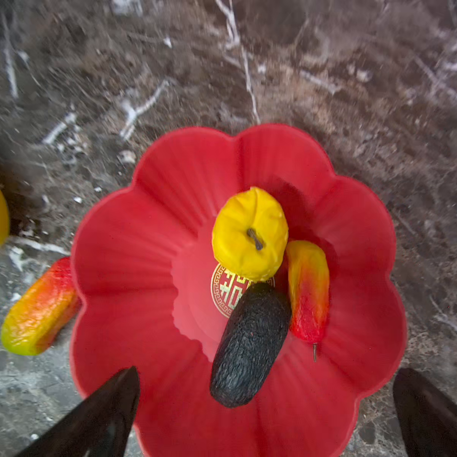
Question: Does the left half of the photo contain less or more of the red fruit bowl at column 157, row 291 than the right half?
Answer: More.

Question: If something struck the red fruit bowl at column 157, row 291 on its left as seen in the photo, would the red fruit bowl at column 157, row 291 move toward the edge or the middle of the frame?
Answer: The middle.

